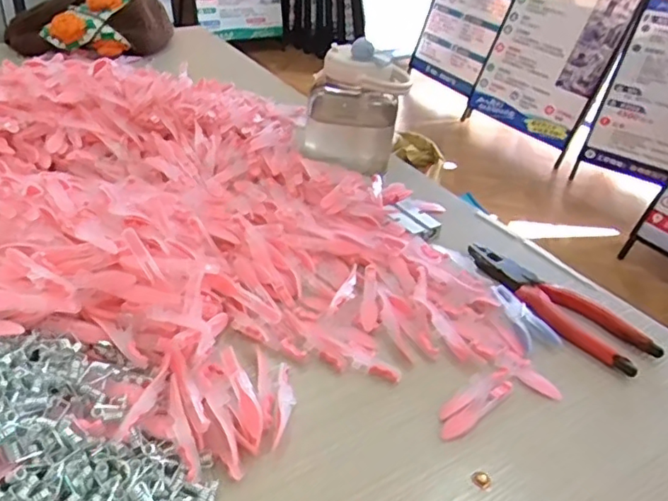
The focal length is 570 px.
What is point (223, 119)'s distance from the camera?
0.746 metres

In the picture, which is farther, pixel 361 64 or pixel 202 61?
pixel 202 61

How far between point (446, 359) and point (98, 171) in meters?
0.445

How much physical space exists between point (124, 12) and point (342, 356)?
0.836 meters

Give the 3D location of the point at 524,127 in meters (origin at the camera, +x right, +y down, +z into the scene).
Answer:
(0.859, -0.559, 2.626)

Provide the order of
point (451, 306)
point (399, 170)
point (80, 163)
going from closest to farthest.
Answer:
point (451, 306) → point (80, 163) → point (399, 170)

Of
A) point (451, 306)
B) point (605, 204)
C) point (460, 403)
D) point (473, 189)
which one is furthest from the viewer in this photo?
point (605, 204)

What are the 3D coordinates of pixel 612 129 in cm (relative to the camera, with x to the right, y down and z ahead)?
(115.3, -50.1, 243.4)

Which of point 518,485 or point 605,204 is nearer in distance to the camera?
point 518,485

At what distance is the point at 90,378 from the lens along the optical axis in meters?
0.379

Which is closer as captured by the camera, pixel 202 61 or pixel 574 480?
pixel 574 480

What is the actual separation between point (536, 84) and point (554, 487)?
2.557 m

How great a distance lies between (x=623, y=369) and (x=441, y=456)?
0.177m

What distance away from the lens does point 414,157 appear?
5.991 feet

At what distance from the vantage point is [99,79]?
73.0 cm

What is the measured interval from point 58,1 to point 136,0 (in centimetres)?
14.2

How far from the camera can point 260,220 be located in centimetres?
58.8

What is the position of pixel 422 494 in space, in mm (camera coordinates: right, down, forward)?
(57, 158, 371)

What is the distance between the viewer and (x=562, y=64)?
2.617 m

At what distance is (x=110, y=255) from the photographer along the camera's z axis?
0.448 metres

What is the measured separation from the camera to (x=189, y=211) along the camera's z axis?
542 mm

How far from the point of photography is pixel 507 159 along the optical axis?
281.0cm

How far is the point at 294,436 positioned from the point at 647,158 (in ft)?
7.956
